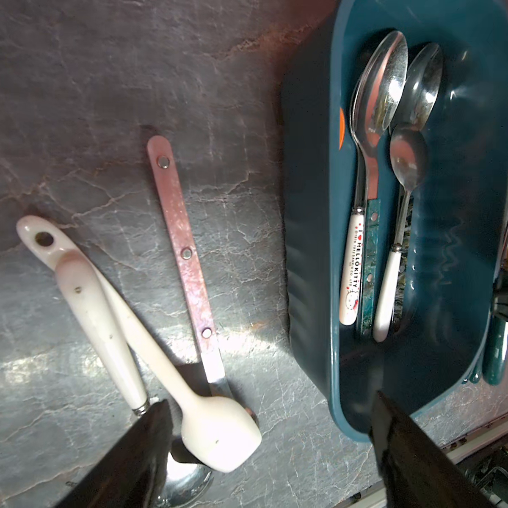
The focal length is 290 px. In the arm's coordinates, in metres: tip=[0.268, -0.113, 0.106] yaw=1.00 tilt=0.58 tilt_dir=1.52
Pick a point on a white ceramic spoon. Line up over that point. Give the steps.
White ceramic spoon: at (221, 434)
Spot straight below the gripper: (202, 321)
Offset right in the image ~ 0.003 m
Offset up in the image ~ -0.062 m
Image right, in the arm's axes = (cos(yaw), sin(yaw)) = (cos(1.00), sin(1.00)) = (0.540, 0.841)
Image up, in the arm's axes = (-sin(yaw), cos(yaw)) = (-0.841, 0.540)
Move = offset right * image right + offset up * image up = 0.003 * (0.540, 0.841) + (-0.062) * (-0.841, 0.540) = (0.054, -0.031) m
Goal = tip + move = (0.268, -0.113) + (0.054, -0.031) = (0.322, -0.144) m
Length of the move = sqrt(0.054**2 + (-0.031)**2) = 0.062 m
Lined up before the move (within 0.02 m)? 0.062 >= 0.02, so no
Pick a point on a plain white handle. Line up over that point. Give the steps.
Plain white handle: at (384, 309)
Spot straight below the gripper: (202, 321)
Offset right in the image ~ 0.154 m
Offset up in the image ~ -0.023 m, ignoring height (the point only appears above the landing spot because of the viewpoint)
Image right, in the arm's axes = (cos(yaw), sin(yaw)) = (cos(1.00), sin(1.00)) = (0.540, 0.841)
Image up, in the arm's axes = (-sin(yaw), cos(yaw)) = (-0.841, 0.540)
Move = offset right * image right + offset up * image up = 0.154 * (0.540, 0.841) + (-0.023) * (-0.841, 0.540) = (0.103, 0.117) m
Goal = tip + move = (0.268, -0.113) + (0.103, 0.117) = (0.371, 0.004) m
Length of the move = sqrt(0.103**2 + 0.117**2) = 0.156 m
Lined up before the move (within 0.02 m)? 0.156 >= 0.02, so no
